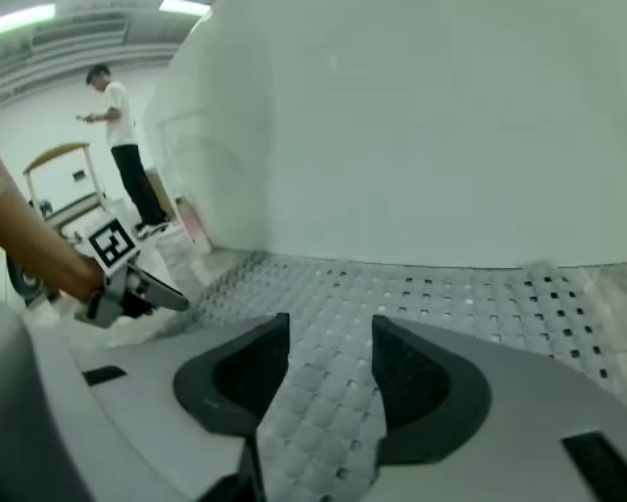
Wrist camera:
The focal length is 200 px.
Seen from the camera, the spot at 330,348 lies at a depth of 23.2 cm.
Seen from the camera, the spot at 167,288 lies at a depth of 28.8 cm.
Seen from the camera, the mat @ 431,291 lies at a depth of 24.2 cm.
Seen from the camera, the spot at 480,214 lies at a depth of 19.6 cm.
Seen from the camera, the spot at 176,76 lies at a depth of 32.6 cm.
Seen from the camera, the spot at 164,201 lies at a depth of 214.7 cm.
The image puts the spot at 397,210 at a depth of 25.6 cm.
